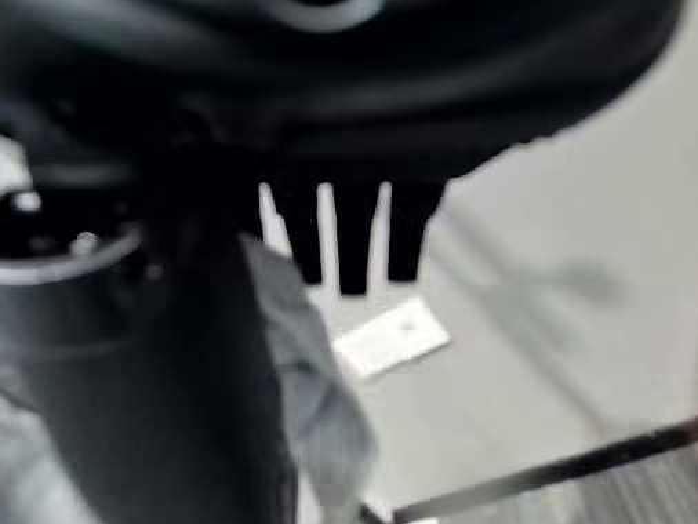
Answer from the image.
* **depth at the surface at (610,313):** 571 millimetres.
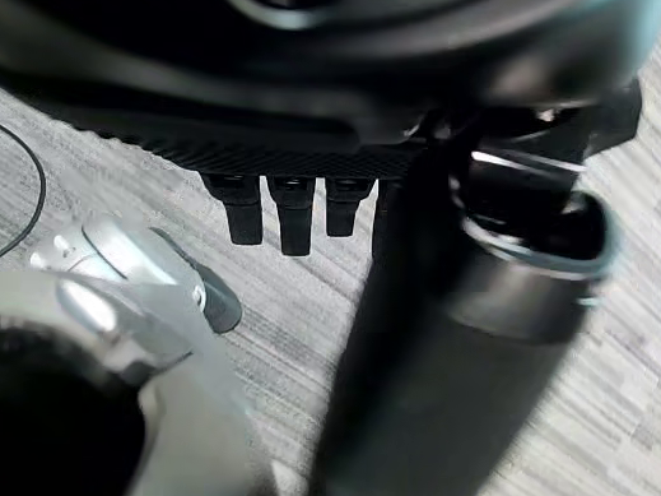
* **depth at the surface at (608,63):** 52 millimetres.
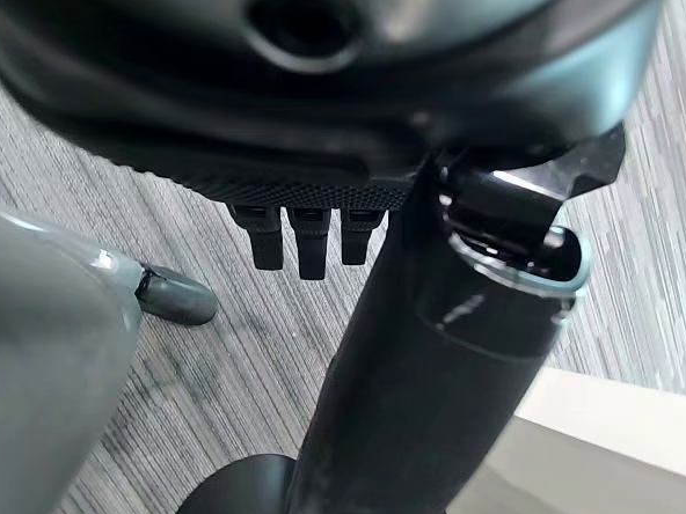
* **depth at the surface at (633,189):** 1104 millimetres.
